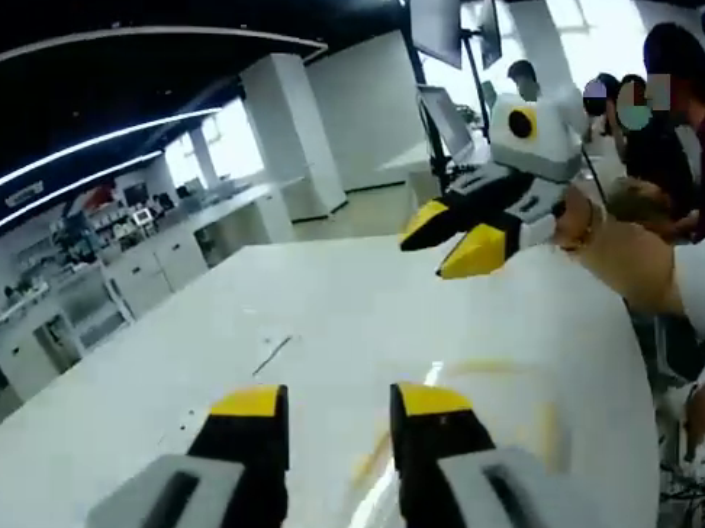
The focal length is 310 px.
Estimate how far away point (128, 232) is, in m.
3.840
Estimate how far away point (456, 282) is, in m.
0.558
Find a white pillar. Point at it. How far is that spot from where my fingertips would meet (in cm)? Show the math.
Where the fingertips would meet: pixel (329, 362), depth ≈ 12.4 cm
White pillar: pixel (280, 103), depth ≈ 413.3 cm
Forward = object depth − fingertip depth = 413.3 − 12.4 = 400.9 cm
Right of the fingertips ≈ -80.0 cm
Down from the fingertips ≈ -211.0 cm
Total distance = √(forward² + right² + down²) = √(400.9² + (-80.0)² + (-211.0)²) = 460.0 cm
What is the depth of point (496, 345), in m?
0.368
